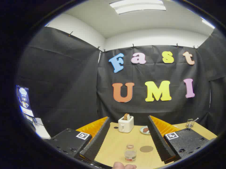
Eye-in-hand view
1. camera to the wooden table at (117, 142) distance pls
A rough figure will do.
45 cm
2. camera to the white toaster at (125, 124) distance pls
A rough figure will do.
62 cm
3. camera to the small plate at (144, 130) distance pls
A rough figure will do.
60 cm
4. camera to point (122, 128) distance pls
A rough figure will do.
61 cm
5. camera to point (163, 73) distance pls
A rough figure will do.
89 cm
